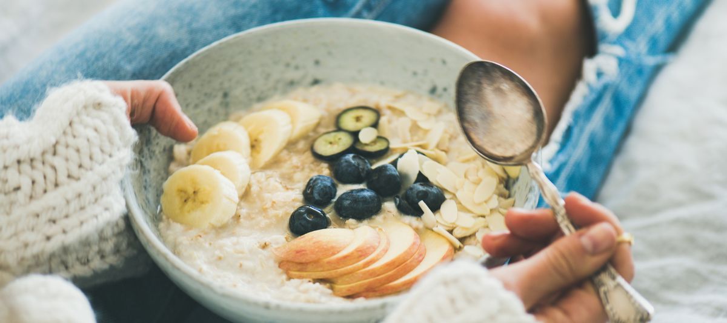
Please report the distance between the lens and the speckled bowl rim near (242, 294).
Answer: 34.5 cm.
How far does the camera sit from the banana slice near (199, 197)?
Answer: 39.7 cm.
The banana slice near (199, 197) less wide than 2 cm? Answer yes or no.
Answer: No.
If you measured the whole blueberry near (357, 203) with a tape, what would you get along its longest side?
Answer: 2.1 cm.
